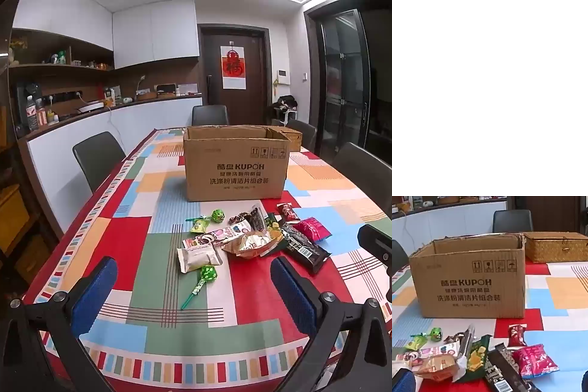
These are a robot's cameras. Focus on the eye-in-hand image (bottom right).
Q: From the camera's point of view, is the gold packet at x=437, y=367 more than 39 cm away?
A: No
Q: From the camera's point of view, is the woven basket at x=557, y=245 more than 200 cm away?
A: No
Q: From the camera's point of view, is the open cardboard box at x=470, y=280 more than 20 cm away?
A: Yes
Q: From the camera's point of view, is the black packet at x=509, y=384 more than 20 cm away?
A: Yes
